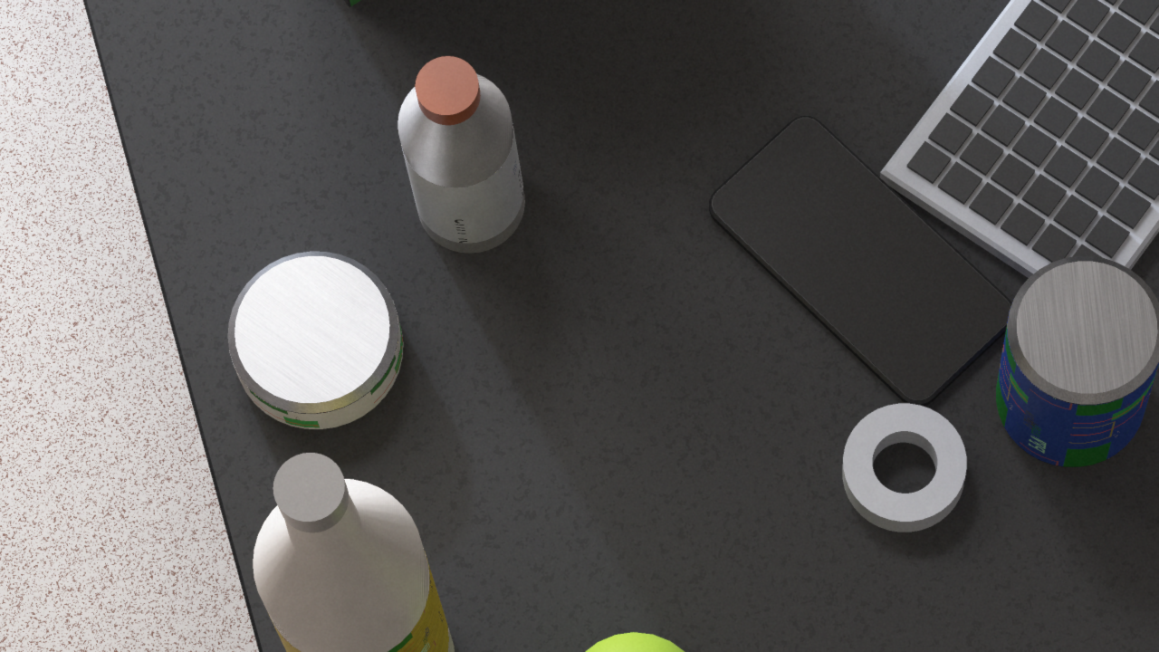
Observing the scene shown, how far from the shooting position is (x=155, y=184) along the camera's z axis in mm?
2002

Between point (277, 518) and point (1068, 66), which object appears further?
point (1068, 66)

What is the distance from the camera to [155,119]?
201.3cm

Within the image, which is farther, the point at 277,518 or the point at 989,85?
the point at 989,85

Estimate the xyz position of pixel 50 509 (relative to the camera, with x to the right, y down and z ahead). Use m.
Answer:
(-0.364, 0.126, 2.687)

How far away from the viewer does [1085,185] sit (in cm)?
196.0

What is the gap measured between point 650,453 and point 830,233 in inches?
5.70

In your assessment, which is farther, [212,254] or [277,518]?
[212,254]

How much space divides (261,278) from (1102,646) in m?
0.452

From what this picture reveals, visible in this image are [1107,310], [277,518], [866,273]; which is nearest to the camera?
[277,518]

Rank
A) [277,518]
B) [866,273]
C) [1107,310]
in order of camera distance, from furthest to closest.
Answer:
[866,273] > [1107,310] > [277,518]

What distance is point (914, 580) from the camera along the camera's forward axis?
1.915m

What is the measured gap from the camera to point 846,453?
1918 mm

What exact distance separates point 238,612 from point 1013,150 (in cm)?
87.0

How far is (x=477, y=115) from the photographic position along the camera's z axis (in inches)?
73.21

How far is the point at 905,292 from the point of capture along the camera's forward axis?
6.414 feet

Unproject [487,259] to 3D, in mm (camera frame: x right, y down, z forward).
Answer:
(-47, -34, 1980)

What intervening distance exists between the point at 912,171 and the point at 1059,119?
0.079 meters

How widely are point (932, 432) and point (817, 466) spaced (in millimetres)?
61

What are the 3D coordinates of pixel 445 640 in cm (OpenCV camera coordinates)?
(-6.4, 14.9, 185.5)

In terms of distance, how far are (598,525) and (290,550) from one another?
275 millimetres

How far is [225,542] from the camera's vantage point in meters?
2.674

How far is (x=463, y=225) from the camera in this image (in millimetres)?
1942
